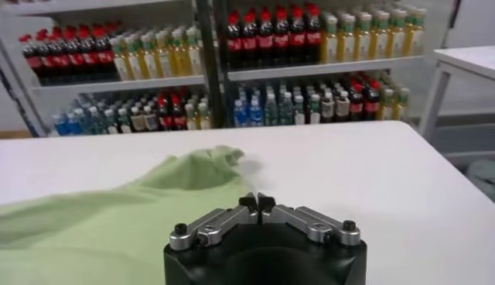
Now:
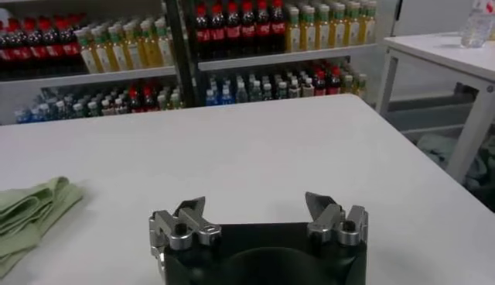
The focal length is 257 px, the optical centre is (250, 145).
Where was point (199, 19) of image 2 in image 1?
[230, 28]
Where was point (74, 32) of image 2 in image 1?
[109, 40]
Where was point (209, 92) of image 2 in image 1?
[237, 102]
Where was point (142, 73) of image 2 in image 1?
[171, 81]
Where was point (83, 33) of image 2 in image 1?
[117, 41]
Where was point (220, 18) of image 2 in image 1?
[252, 27]
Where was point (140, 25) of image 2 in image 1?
[172, 33]
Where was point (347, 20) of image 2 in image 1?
[391, 30]
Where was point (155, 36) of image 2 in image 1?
[186, 44]
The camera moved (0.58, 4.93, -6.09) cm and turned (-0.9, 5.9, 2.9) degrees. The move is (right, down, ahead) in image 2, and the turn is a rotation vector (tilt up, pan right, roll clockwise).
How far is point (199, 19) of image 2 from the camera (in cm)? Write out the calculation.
Same point in image 1: (230, 28)
Lens distortion: small
Corrected for the turn = (230, 28) rotated by (0.9, -5.9, -2.9) degrees = (197, 23)
Shift in y = 23 - 19 = 4 px, too small to triangulate
Depth ≈ 118.2 cm
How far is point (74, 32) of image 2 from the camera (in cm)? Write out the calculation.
Same point in image 1: (109, 40)
Lens distortion: small
Corrected for the turn = (109, 40) rotated by (0.9, -5.9, -2.9) degrees = (65, 37)
Shift in x = 65 - 74 = -9 px, too small to triangulate
Depth ≈ 116.7 cm
